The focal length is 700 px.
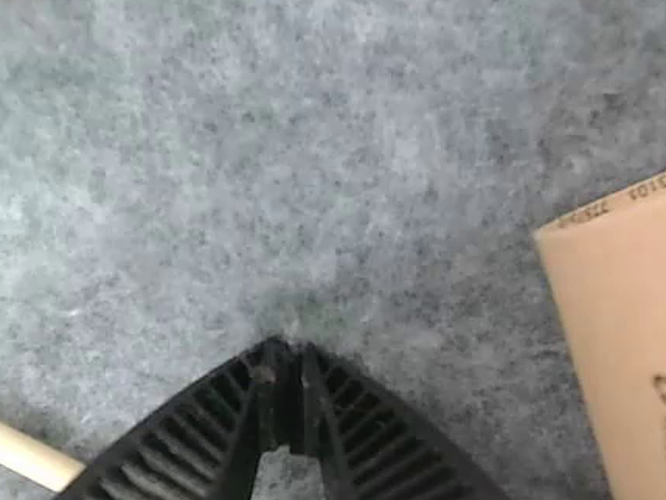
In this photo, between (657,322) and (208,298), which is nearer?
(657,322)

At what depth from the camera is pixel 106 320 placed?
143mm

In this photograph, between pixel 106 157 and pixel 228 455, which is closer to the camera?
pixel 228 455

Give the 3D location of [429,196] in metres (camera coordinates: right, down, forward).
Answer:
(0.019, -0.010, 0.138)

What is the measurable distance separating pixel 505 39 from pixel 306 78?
0.038 metres

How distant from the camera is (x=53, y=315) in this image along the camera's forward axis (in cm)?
14.3

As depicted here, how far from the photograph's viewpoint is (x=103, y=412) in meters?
0.145

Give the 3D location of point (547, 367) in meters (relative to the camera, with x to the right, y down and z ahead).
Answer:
(0.043, 0.023, 0.142)

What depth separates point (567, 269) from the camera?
0.404 feet

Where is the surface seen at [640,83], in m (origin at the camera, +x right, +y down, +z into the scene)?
(0.058, -0.031, 0.134)

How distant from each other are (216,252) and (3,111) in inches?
1.97

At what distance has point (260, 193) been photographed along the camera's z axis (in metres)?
0.139

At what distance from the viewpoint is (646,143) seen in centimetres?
13.5

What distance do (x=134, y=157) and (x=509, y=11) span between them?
3.05 inches

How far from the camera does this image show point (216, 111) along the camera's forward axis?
5.41 inches

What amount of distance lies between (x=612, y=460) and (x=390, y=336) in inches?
1.79

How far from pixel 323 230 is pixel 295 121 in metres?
0.022

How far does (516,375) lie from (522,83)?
57 millimetres

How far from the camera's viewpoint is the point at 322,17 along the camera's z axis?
0.441ft

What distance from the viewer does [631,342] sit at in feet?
0.364
